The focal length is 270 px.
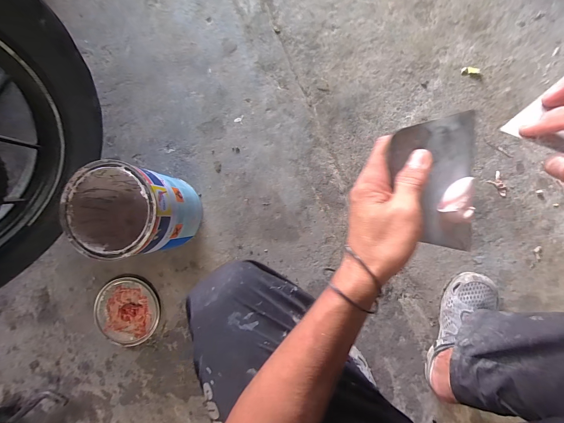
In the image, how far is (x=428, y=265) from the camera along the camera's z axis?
24.91 inches

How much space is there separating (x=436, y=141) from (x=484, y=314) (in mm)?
465

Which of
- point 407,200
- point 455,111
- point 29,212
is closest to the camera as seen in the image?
point 407,200

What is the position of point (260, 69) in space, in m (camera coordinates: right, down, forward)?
(-0.050, -0.337, 0.644)

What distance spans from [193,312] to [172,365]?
408 mm

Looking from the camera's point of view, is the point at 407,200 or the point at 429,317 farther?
the point at 429,317

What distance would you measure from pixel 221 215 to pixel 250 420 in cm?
44.8

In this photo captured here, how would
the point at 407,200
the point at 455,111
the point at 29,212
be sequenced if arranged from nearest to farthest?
the point at 407,200, the point at 29,212, the point at 455,111

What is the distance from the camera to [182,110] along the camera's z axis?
64.2cm

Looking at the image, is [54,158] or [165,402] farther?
[165,402]

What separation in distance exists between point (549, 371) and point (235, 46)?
0.818 meters

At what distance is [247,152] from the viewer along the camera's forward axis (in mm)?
639

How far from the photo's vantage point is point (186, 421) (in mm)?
643

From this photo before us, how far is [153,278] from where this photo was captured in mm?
647

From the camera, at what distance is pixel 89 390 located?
2.226 feet

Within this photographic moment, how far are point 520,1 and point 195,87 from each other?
2.524ft

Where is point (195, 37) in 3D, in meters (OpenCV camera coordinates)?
(-0.207, -0.416, 0.650)

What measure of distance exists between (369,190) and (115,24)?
2.539ft

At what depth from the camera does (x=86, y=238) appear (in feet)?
1.556

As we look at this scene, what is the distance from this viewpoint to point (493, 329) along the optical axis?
1.618ft

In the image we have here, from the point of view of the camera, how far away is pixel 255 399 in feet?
0.811

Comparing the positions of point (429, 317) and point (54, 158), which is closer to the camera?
point (54, 158)

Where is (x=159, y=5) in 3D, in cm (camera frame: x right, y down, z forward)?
(-29.6, -50.0, 65.9)
